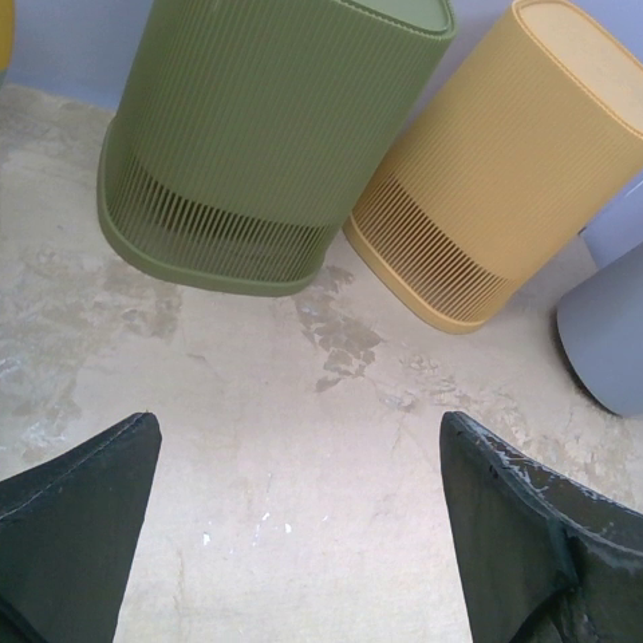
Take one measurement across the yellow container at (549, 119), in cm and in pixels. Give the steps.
Real size ~ 35.9 cm
Edge pixels: (384, 280), (619, 44)
Apparent size = sqrt((619 - 384)**2 + (280 - 44)**2) = 333 px
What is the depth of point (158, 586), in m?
0.420
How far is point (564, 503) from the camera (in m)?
0.088
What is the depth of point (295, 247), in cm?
56.9
